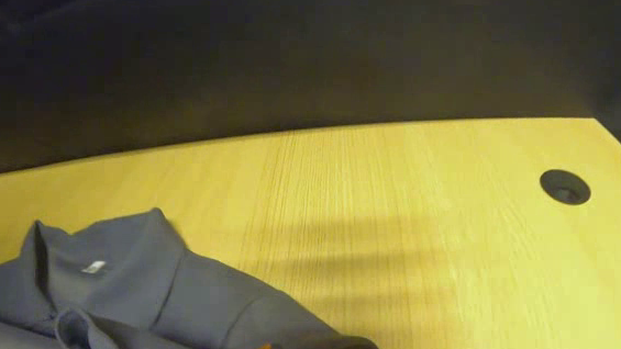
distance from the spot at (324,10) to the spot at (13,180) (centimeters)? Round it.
Roughly 62 cm in a straight line.

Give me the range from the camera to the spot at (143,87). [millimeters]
It's 368 mm away.

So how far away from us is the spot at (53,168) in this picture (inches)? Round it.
Its depth is about 19 in.

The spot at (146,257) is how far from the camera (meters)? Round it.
0.27 m.

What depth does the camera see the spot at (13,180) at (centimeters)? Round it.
Close to 49 cm.

